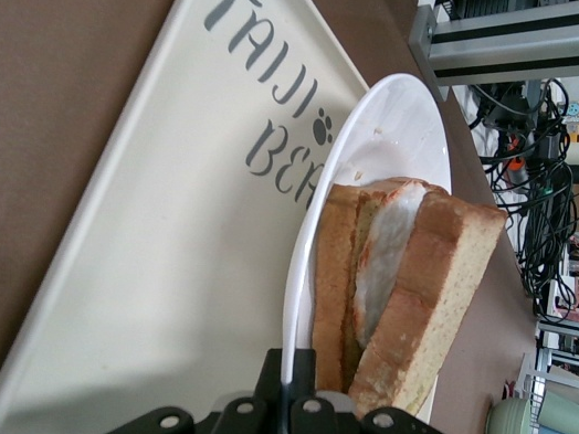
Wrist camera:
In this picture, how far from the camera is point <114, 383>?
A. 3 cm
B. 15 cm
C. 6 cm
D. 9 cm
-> B.
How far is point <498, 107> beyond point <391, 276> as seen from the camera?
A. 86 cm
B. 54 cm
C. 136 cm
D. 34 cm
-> D.
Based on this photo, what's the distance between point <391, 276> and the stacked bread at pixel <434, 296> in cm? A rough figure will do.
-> 2 cm
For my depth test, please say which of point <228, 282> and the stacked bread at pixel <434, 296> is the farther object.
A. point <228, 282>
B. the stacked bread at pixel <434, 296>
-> A.
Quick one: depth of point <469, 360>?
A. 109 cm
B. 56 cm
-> B.
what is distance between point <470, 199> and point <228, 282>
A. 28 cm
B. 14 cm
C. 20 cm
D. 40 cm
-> D.
